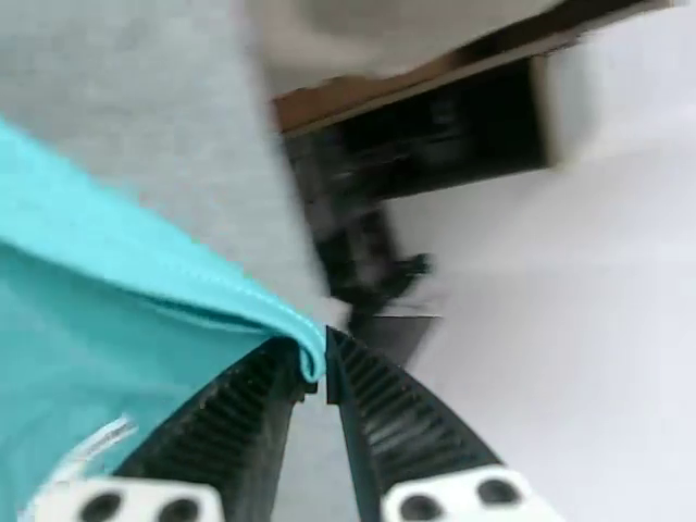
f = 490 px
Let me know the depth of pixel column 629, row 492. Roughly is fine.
52 centimeters

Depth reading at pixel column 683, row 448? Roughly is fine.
54 centimeters

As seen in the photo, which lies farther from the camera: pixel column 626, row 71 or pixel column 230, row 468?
pixel column 626, row 71

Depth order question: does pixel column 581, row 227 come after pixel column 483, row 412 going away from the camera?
yes

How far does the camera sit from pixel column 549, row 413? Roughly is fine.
65 centimeters

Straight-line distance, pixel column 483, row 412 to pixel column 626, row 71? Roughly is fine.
80 centimeters

